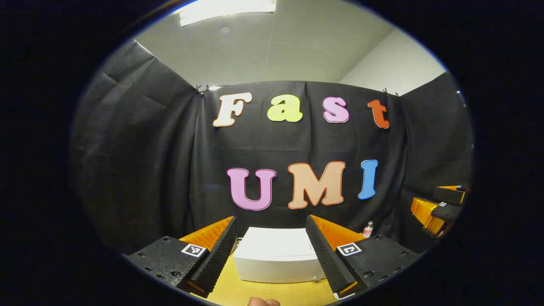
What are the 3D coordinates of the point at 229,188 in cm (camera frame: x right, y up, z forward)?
(-25.5, -22.9, 77.8)

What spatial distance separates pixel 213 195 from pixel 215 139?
1.338 feet

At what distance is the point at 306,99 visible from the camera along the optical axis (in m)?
0.823

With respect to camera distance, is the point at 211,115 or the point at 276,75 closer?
the point at 211,115

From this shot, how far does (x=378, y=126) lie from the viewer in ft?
2.338

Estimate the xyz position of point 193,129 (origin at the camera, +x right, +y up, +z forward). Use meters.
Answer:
(-0.554, 0.211, 0.831)

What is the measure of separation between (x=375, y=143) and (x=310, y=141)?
45.9cm

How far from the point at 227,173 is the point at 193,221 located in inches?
18.23

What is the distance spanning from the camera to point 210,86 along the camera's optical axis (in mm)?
945

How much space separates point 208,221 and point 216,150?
1.762 ft

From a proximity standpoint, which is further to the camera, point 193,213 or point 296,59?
point 296,59

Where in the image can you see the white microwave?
[278,259]

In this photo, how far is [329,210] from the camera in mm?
688

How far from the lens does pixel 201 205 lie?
0.738 meters

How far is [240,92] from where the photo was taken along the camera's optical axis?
895 millimetres

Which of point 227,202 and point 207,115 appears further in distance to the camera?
point 207,115

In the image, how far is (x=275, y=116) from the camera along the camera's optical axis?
828 millimetres

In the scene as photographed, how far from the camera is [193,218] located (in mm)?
703
